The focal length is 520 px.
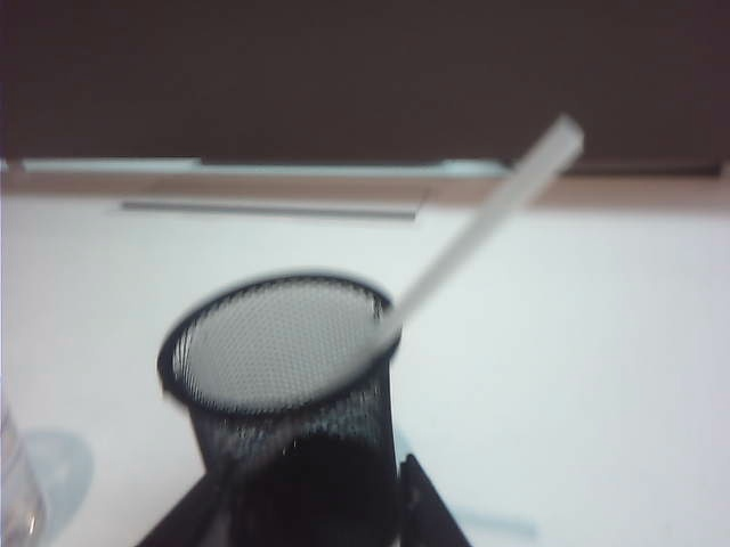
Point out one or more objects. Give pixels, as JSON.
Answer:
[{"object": "black mesh holder", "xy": [285, 399]}, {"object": "white straw", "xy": [491, 221]}]

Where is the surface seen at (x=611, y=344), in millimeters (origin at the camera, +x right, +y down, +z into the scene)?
(152, 46, 330)

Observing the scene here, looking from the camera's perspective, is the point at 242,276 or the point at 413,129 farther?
the point at 413,129

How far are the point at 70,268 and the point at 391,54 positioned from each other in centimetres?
40.5

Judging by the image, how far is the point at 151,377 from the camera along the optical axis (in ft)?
1.109

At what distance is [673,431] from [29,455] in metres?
0.342

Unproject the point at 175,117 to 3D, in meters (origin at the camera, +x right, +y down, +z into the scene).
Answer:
(-0.268, -0.210, 0.710)

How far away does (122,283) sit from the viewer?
461 millimetres

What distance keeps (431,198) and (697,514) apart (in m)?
0.413

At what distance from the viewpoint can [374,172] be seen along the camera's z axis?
0.686 m

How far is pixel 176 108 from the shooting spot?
702 millimetres

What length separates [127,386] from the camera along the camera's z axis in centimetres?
33.2

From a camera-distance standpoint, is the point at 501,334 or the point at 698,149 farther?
the point at 698,149

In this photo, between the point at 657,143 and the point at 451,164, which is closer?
the point at 657,143

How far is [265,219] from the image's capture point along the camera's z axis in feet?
1.865

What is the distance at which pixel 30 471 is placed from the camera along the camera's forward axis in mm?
235

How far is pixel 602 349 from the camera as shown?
0.326 metres

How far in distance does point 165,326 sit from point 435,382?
21.0 cm
